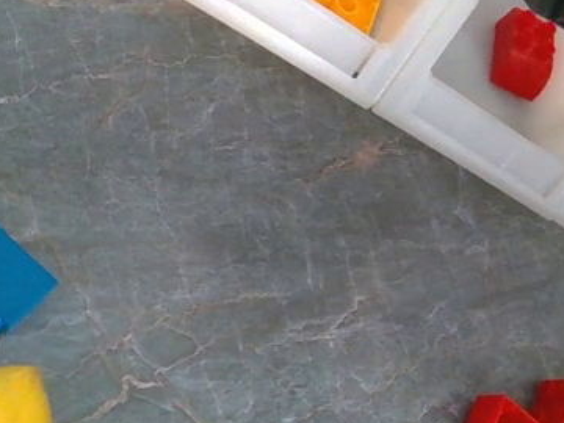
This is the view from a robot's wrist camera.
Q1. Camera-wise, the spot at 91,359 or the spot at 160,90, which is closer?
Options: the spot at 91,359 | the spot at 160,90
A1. the spot at 91,359

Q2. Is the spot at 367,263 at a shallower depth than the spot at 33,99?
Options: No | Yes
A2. No

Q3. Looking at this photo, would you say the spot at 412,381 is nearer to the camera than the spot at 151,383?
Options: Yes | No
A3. No

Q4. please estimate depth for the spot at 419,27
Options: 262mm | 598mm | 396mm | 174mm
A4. 262mm

